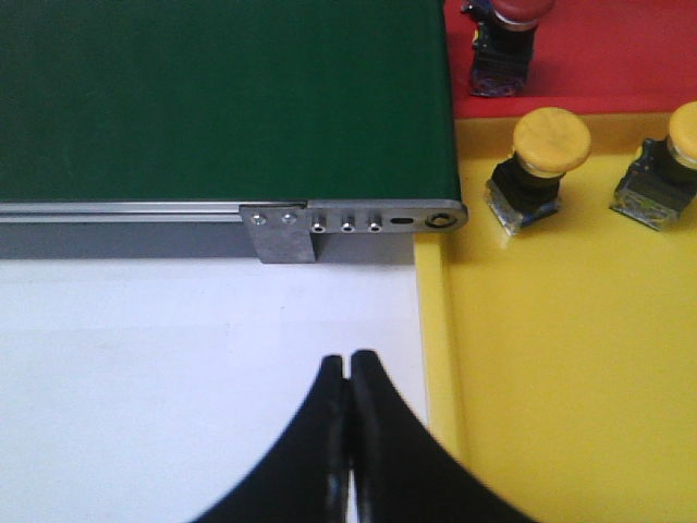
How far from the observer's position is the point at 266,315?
1.058ft

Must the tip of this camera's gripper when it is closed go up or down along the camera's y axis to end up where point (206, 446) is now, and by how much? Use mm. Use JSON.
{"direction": "down", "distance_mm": 74}

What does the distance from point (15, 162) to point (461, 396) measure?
0.880ft

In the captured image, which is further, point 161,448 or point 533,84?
point 533,84

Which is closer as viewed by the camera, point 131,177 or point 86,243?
point 131,177

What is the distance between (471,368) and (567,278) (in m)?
0.08

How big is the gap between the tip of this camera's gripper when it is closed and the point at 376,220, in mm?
166

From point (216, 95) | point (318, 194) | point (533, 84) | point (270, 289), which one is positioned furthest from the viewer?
point (533, 84)

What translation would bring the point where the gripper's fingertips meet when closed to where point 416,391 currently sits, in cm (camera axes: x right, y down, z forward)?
(3.5, 4.7, 18.1)

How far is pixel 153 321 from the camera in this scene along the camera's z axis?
0.32 metres

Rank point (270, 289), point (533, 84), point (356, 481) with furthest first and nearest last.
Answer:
point (533, 84), point (270, 289), point (356, 481)

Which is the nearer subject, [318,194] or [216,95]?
[318,194]

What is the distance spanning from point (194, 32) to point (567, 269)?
0.873 feet

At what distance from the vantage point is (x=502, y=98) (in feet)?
1.12

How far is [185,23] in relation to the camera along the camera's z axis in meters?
0.33

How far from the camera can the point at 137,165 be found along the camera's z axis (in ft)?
0.93

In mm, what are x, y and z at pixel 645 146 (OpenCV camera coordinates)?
(168, -59, 309)

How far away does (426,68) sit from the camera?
1.005 feet

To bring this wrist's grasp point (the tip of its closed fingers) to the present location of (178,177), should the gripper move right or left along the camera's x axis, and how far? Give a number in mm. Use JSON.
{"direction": "left", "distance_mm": 92}

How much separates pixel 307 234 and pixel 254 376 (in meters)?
0.09

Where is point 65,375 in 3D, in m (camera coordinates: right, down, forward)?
(-0.166, 0.072, 0.311)

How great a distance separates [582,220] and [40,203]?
31.2 centimetres

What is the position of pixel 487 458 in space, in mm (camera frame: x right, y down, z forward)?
(70, 108, 280)

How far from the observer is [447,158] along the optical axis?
28.0 centimetres

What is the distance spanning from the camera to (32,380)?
31.0cm

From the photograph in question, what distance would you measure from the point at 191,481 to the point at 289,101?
21.1 cm

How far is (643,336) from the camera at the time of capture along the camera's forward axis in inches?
11.97
